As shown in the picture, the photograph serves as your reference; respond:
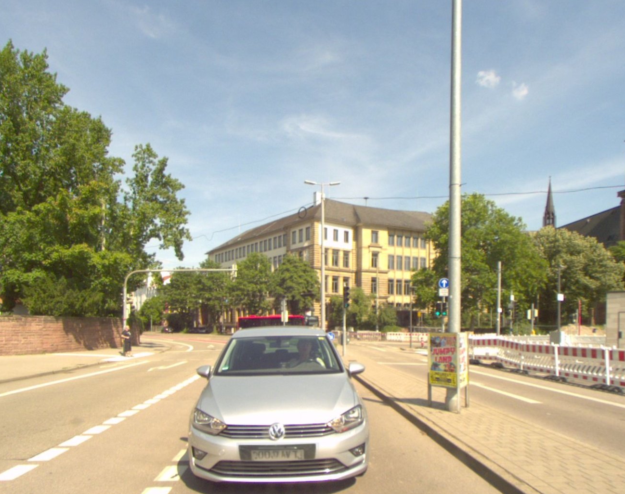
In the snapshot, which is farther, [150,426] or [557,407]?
[557,407]

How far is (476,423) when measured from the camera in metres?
6.42

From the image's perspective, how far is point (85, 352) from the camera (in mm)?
27344

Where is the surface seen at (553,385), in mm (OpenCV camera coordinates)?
(6950, 4023, 12594)

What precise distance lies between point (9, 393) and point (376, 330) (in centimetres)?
5250

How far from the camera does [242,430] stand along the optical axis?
11.6 feet

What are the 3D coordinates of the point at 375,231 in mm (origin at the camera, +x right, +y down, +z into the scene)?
(10757, -2278, 79543)

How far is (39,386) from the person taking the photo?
1252 centimetres

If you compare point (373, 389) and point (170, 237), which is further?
point (170, 237)

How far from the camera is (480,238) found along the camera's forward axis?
6153 cm

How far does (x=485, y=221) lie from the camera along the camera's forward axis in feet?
218

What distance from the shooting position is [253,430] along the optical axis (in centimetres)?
371

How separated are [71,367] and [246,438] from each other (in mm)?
17755

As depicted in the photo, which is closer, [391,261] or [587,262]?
[587,262]

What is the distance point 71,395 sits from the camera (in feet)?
35.0

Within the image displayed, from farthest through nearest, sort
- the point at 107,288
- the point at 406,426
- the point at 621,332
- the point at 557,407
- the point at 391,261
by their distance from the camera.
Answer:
the point at 391,261, the point at 107,288, the point at 621,332, the point at 557,407, the point at 406,426

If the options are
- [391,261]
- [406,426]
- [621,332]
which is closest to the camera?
[406,426]

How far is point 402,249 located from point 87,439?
257 feet

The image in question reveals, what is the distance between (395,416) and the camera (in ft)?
24.7

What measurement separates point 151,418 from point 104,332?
2596 centimetres

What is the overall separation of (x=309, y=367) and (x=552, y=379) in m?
10.7

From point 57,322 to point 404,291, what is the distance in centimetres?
6370

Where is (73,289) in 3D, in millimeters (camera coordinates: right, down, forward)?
(-15176, 2646, 26923)
